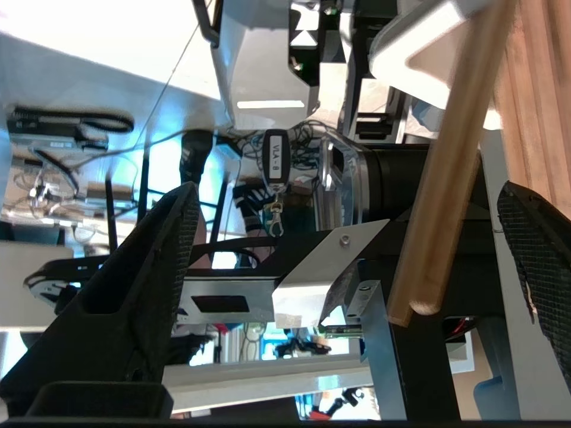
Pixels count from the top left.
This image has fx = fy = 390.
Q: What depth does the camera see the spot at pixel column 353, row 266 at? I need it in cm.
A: Around 36.4 centimeters
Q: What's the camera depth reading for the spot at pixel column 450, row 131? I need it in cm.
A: Around 9.3 centimeters
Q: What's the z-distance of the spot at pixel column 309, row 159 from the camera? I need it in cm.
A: Around 146.5 centimeters
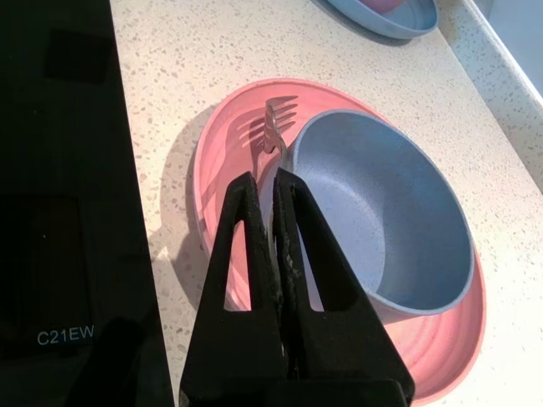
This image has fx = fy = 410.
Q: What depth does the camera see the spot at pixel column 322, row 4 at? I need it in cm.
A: Around 38.7 centimeters
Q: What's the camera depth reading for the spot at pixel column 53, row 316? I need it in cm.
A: Around 15.0 centimeters
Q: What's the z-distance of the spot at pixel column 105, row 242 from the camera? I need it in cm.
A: Around 17.6 centimeters
